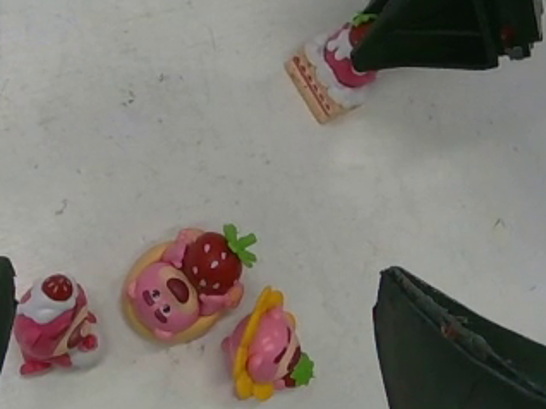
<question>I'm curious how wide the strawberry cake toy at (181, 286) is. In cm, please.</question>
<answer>5 centimetres</answer>
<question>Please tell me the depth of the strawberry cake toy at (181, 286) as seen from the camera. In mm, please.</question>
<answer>339 millimetres</answer>
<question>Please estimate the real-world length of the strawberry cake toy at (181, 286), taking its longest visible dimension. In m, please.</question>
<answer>0.07 metres</answer>
